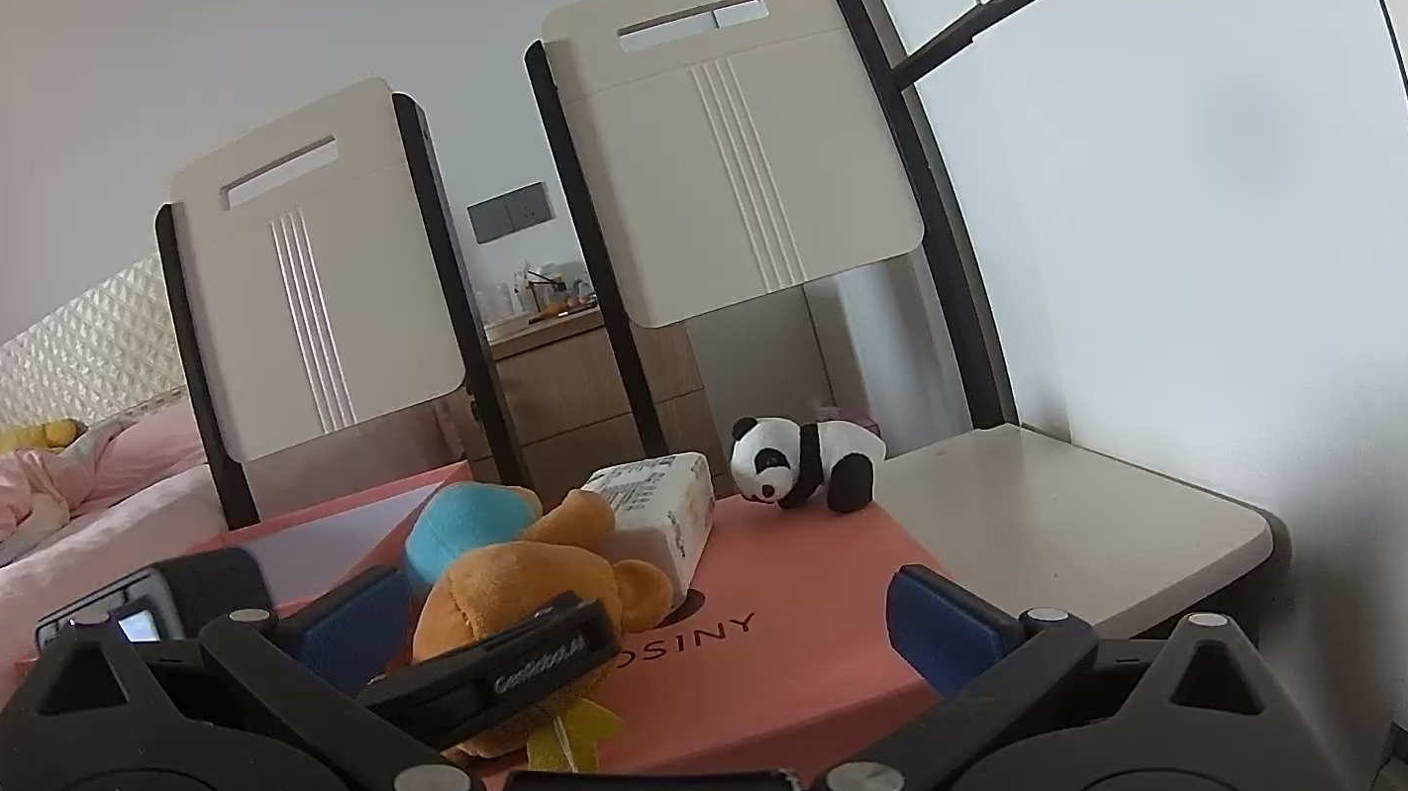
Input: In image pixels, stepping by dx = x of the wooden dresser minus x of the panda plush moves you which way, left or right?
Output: Left.
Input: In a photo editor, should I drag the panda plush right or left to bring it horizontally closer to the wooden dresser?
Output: Left.
